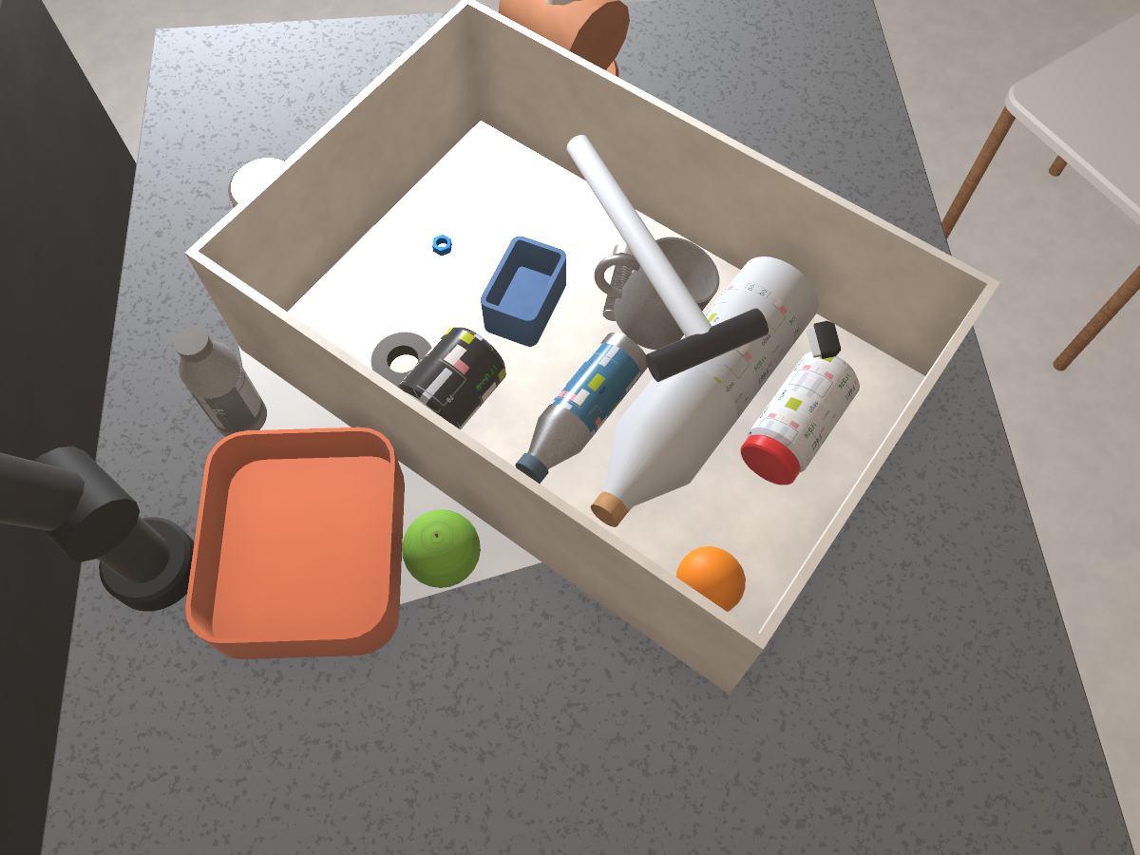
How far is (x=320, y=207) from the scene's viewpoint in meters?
0.997

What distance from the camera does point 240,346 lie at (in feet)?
3.351

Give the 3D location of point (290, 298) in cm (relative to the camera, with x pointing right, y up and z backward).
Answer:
(-29.5, 13.6, -104.0)

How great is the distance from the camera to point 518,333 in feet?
3.330

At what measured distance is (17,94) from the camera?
1.121m

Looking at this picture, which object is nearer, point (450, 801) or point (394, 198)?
point (450, 801)

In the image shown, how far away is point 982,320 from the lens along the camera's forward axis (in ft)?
7.103

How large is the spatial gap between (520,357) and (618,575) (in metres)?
0.304

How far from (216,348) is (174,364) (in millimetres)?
167

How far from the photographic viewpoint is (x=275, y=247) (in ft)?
3.183

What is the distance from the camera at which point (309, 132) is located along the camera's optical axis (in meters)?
1.161

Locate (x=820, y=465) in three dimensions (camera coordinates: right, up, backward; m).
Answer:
(0.246, -0.038, -0.972)

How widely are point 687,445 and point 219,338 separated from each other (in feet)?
1.670

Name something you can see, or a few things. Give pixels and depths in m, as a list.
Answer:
- bin (298, 544): 0.935 m
- jar (799, 418): 0.923 m

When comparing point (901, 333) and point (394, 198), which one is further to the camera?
point (394, 198)

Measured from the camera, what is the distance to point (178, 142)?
1.154 meters

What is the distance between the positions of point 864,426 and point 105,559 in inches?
28.00

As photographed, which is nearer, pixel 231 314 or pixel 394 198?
pixel 231 314
